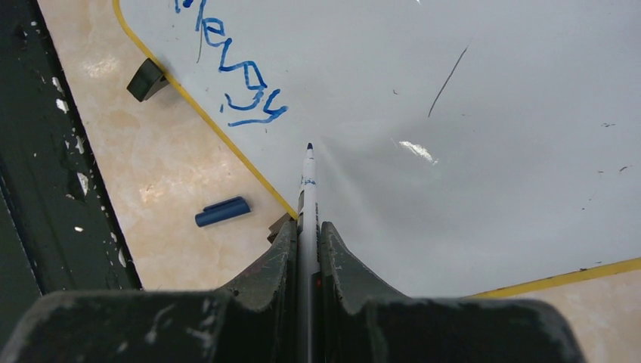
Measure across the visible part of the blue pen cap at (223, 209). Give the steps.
True size: about 4.1 cm
Edges: (195, 219), (246, 203)
Apparent size = sqrt((246 - 195)^2 + (219 - 203)^2) = 53 px
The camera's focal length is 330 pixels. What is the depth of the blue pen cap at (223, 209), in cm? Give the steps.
Distance = focal length * true size / apparent size = 330 * 4.1 / 53 = 25.5 cm
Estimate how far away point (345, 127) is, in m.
0.18
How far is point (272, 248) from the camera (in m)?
0.10
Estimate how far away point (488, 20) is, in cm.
12.4
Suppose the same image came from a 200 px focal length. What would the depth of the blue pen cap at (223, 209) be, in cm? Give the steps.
Distance = focal length * true size / apparent size = 200 * 4.1 / 53 = 15.5 cm
